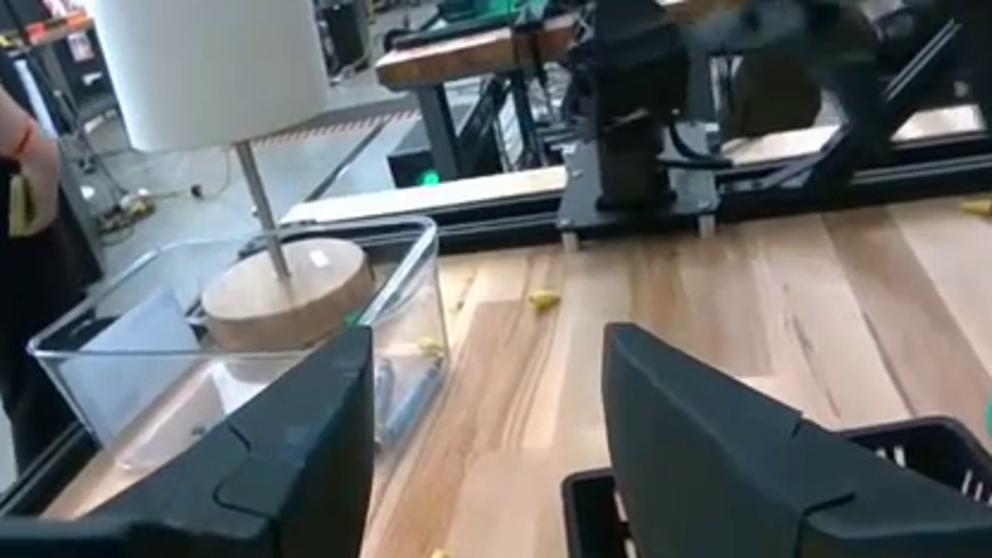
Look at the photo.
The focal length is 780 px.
gripper advance to level with the basket at (x=931, y=447) (millimeters) ... 156
the basket at (x=931, y=447) lateral offset from the gripper axis (millimeters) ... right 187
Vertical direction from the gripper's centerline to the basket at (x=931, y=447) in wrist view ... down
